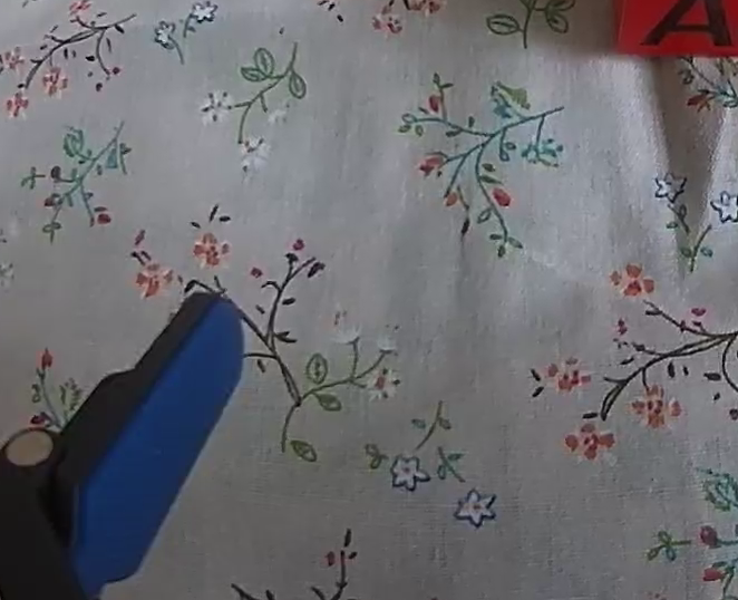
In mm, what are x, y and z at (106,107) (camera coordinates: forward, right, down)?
(212, -90, -58)

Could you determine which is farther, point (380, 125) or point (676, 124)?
point (380, 125)

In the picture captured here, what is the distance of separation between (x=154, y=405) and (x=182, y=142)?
131 mm

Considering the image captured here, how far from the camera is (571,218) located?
0.578ft

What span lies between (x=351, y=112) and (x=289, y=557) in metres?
0.13

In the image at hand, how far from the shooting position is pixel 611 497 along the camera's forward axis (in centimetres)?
15.4

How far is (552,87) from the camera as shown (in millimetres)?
184

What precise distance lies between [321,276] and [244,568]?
83 millimetres

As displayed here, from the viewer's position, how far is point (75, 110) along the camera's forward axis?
0.21 m

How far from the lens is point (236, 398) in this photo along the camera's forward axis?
0.18 m

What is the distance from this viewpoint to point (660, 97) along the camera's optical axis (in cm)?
17.6

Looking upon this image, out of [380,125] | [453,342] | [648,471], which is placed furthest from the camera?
[380,125]

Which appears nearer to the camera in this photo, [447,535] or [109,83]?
[447,535]

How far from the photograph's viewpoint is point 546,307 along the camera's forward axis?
172 mm

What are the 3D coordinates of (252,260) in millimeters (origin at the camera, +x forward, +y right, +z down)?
(193, -33, -10)

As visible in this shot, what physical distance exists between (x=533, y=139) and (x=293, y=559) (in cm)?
13.0

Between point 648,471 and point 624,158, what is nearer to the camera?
point 648,471

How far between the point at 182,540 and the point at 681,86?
7.43 inches

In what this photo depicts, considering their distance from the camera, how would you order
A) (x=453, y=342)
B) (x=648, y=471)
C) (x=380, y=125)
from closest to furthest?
(x=648, y=471), (x=453, y=342), (x=380, y=125)

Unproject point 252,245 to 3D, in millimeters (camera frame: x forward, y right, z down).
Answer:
(194, -33, -14)

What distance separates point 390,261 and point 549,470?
0.07 metres

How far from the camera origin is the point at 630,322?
16.6 cm

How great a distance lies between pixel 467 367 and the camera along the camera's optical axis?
0.17 m
